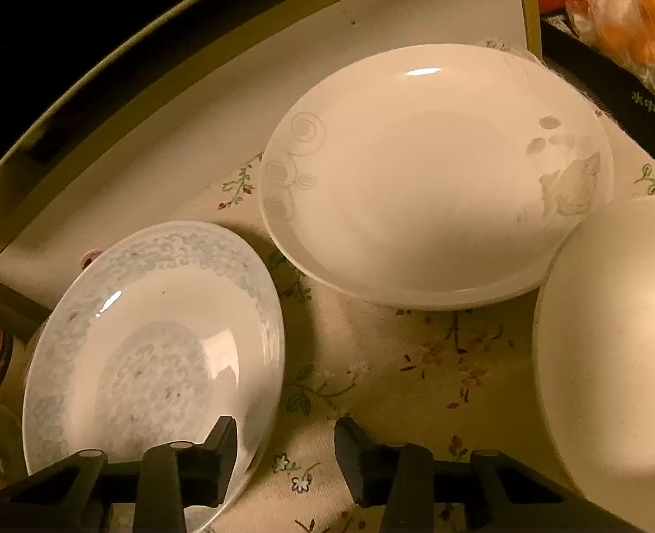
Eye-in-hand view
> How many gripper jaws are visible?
Two gripper jaws are visible.
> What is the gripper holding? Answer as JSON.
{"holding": null}
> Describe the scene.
Pale dishes sit on a cream cloth printed with small flowers and leaves, under warm light. Some of the dishes have faint grey decoration. The black gripper's jaws reach in from the bottom edge, and something orange in clear plastic is at the top right corner.
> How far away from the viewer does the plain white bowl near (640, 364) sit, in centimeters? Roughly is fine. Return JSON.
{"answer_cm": 13}
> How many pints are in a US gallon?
There are eight pints in a US gallon.
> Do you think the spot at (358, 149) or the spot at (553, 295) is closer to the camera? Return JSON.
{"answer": "spot at (553, 295)"}
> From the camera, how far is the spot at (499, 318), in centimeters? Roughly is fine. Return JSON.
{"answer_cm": 16}
